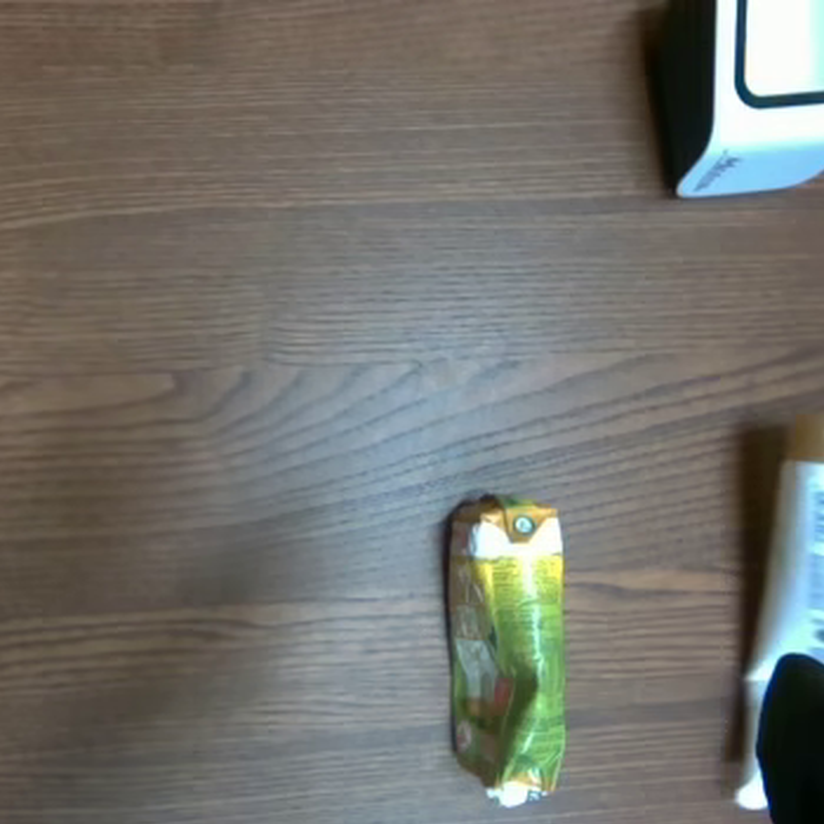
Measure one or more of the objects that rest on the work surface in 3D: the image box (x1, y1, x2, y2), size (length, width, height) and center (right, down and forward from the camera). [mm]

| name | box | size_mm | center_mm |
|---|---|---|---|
| green snack bar wrapper | [447, 497, 565, 808] | [136, 47, 58] | [45, 112, 382] |

